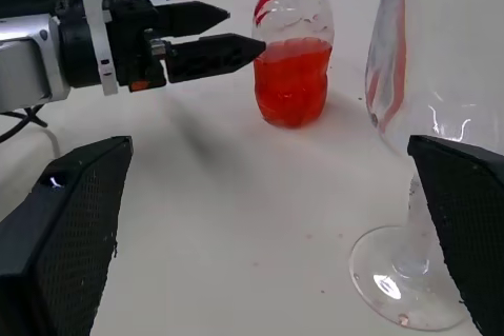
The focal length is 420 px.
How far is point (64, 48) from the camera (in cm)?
27.8
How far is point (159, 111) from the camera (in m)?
0.414
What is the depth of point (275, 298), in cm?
24.2
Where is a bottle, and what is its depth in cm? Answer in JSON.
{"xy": [293, 13], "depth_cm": 31.5}
